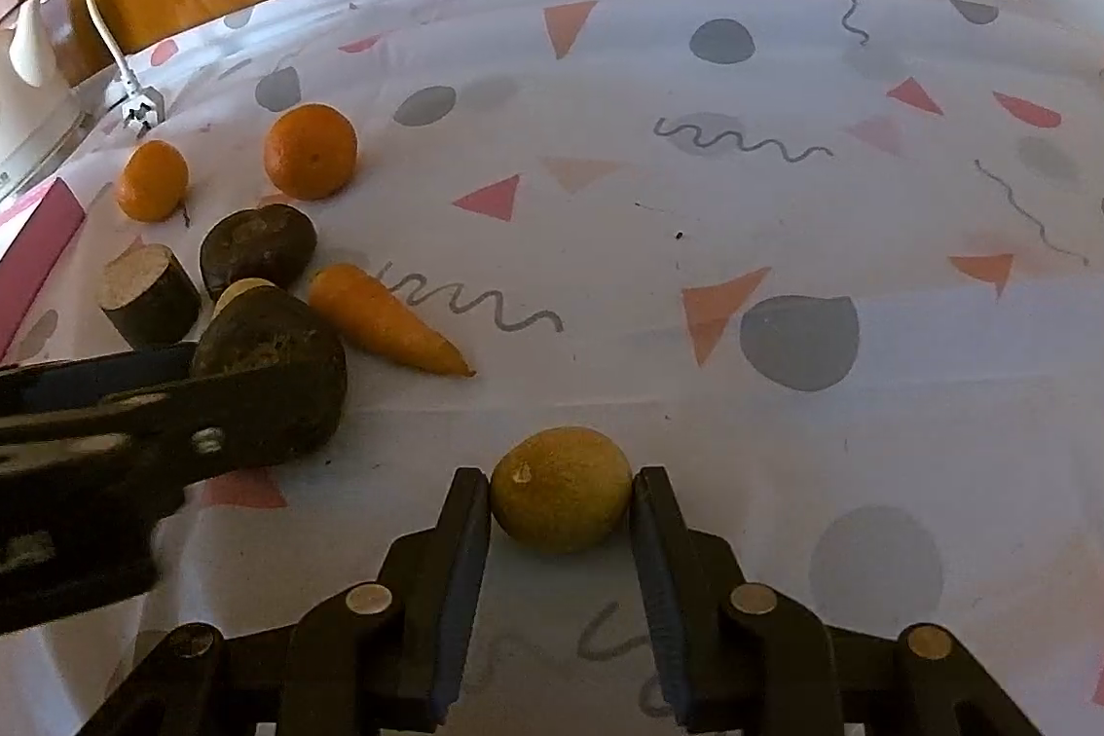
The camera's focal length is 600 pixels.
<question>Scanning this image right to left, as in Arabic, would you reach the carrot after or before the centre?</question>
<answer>after</answer>
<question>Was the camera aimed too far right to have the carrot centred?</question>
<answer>yes</answer>
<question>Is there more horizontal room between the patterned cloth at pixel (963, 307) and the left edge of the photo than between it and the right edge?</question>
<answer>yes</answer>
